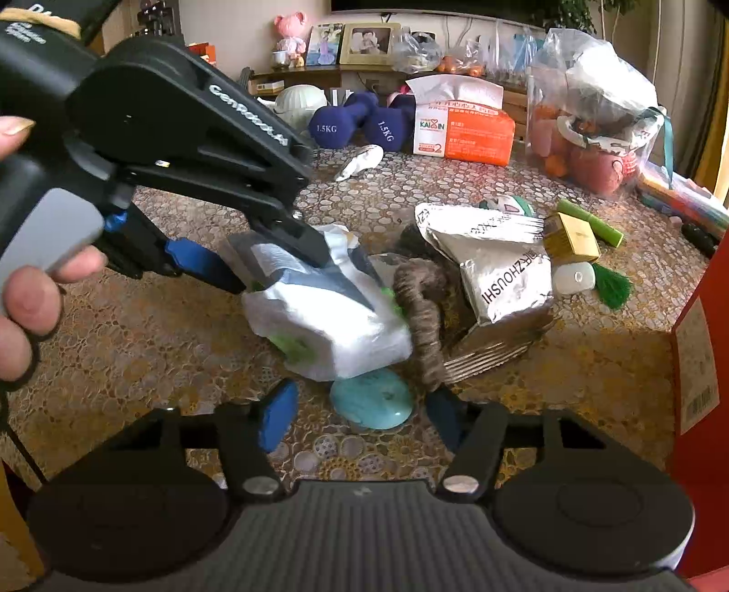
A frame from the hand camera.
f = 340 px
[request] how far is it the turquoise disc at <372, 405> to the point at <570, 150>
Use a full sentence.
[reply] The Euclidean distance from the turquoise disc at <372, 405> to the point at <570, 150> measures 16.6 inches.
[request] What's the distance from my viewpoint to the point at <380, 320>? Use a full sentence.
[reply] The camera sees the point at <380, 320> at a depth of 5.8 inches.
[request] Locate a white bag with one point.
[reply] <328, 310>
